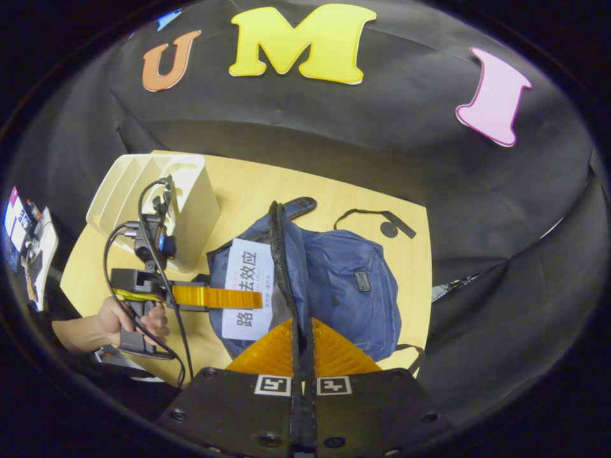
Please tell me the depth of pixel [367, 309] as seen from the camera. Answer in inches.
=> 15.1
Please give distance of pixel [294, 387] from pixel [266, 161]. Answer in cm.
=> 74.2
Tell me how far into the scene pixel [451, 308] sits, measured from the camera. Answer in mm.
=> 755
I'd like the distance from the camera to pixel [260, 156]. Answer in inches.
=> 26.8
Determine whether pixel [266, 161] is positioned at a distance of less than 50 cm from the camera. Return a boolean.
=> false
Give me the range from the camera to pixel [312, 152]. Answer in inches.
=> 23.5
